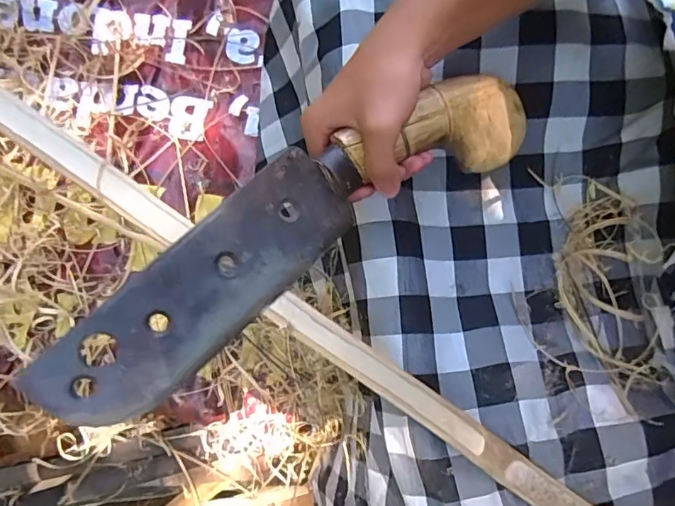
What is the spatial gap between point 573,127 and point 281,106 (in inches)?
11.20

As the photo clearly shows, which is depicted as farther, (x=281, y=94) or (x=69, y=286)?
(x=69, y=286)

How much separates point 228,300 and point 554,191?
0.950 feet

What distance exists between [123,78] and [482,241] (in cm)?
47.7

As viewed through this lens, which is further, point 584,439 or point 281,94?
point 281,94

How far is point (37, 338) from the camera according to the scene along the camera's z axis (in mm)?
587

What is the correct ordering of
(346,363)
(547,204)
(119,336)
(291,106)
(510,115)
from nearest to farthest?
(119,336)
(346,363)
(510,115)
(547,204)
(291,106)

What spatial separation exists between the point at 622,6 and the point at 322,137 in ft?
0.979

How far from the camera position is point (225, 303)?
325 mm

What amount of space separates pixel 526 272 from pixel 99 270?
0.462 metres

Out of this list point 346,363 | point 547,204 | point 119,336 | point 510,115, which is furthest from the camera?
point 547,204

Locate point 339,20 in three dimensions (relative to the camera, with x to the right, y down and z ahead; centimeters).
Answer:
(0.2, -19.0, 41.9)

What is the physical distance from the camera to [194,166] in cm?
61.8

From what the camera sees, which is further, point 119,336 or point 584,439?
point 584,439

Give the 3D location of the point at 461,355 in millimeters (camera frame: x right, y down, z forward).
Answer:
(96, 79, 394)

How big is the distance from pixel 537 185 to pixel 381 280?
0.166 m

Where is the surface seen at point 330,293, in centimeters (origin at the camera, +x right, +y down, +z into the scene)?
(-0.7, 4.1, 51.5)

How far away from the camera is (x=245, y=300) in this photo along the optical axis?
1.080ft

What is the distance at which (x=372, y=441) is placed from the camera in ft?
1.435

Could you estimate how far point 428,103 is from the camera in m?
0.357

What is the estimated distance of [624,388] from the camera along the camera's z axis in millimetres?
374

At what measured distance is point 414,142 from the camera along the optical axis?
0.357m

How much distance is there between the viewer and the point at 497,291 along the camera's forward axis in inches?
16.49
